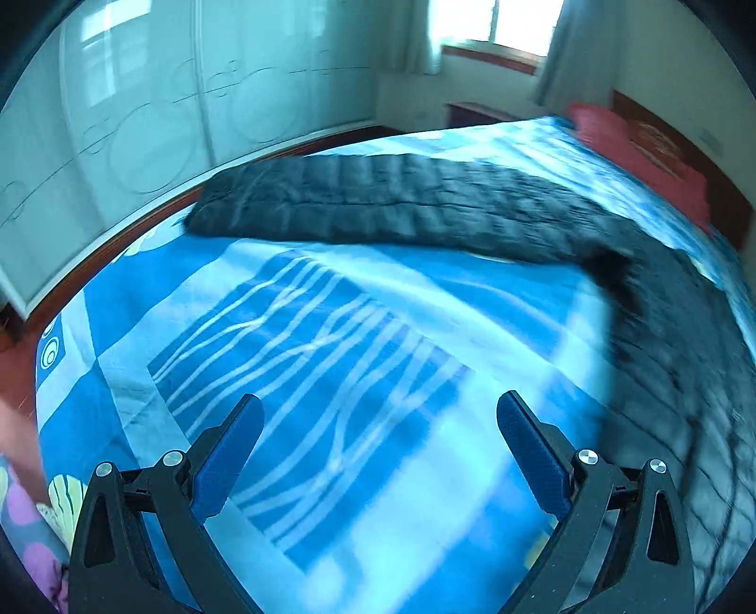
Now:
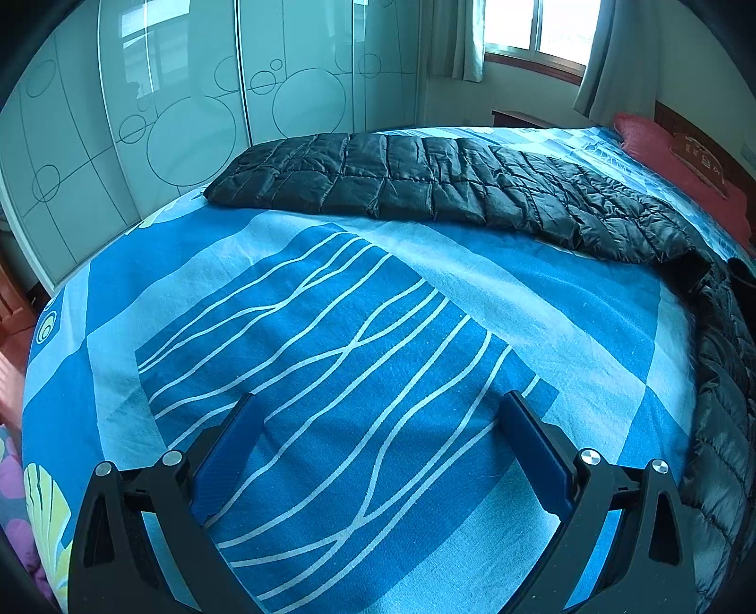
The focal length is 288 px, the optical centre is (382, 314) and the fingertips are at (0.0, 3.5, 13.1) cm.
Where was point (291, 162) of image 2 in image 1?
[255, 191]
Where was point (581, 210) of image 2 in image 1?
[506, 219]
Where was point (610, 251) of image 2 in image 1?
[528, 256]
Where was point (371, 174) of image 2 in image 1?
[324, 201]
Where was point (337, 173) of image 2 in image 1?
[295, 201]
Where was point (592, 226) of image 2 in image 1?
[513, 235]
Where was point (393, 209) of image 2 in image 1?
[342, 234]
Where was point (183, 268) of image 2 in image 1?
[175, 293]
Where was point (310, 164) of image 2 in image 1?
[272, 193]
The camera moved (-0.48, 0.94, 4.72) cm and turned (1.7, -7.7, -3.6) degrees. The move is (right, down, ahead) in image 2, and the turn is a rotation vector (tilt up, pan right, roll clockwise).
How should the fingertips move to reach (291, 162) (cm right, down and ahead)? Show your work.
Match in image 1: (255, 191)
Lens distortion: large, but it mostly cancels out here
With the camera's turn undone = (255, 191) rotated by (-1.7, 7.7, 3.6) degrees = (307, 200)
Disparity in y = 200 − 162 = 38 px
Pixels from centre = 200 − 314 = -114 px
Depth = (focal length × move down − pixels from centre × move ahead) / disparity = (288 × 0.94 − (-114) × 4.72) / 38 = (270.72 − (-538.08)) / 38 = 808.8 / 38 = 21.3 cm
Right of the camera ≈ -7.8 cm
Down from the camera ≈ -13.1 cm
From the fingertips = (right, down, depth) − fingertips = (-7.8, -13.1, 21.3) − (0.0, 3.5, 13.1) = (-7.8, -16.6, 8.2) cm
Between the fingers? no
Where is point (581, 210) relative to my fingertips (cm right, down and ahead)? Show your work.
Match in image 1: (506, 219)
Lens distortion: too large to triangulate
Depth ≈ 18.3 cm
Right of the camera ≈ 16.4 cm
Down from the camera ≈ -8.6 cm
From the fingertips = (right, down, depth) − fingertips = (16.4, -8.6, 18.3) − (0.0, 3.5, 13.1) = (16.4, -12.1, 5.2) cm
Between the fingers? no
